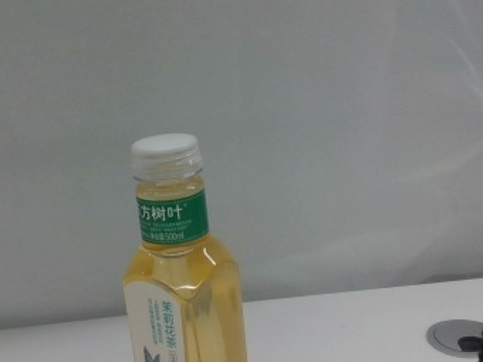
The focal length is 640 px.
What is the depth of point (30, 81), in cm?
55.3
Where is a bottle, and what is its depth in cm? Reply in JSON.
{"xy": [181, 283], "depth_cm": 35.5}
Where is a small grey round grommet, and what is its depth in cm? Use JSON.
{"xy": [452, 335], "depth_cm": 50.7}
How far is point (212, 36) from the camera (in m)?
0.545
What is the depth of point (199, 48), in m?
0.549
